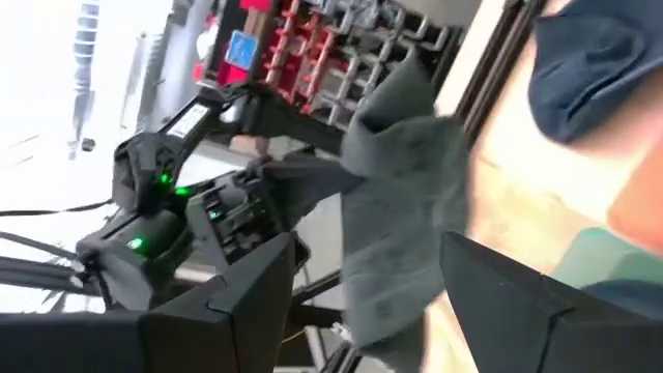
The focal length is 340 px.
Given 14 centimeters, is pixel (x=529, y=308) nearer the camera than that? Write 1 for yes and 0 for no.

1

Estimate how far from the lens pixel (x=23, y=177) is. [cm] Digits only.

341.6

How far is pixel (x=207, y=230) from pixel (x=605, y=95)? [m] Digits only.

0.443

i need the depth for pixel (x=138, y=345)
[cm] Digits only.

3.5

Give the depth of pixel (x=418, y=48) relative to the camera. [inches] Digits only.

84.1

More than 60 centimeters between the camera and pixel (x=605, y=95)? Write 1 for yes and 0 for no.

0

